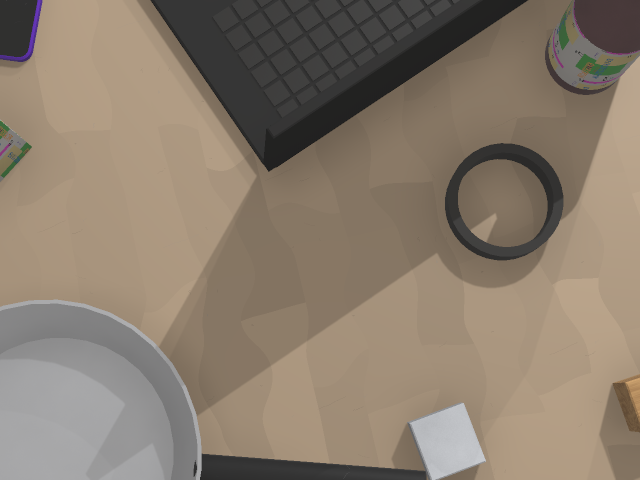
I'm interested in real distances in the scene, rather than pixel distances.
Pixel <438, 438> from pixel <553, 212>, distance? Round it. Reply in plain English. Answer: Best guess: 20cm.
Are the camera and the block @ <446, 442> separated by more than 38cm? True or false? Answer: True.
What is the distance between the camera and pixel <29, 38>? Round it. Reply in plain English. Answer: Close to 88cm.
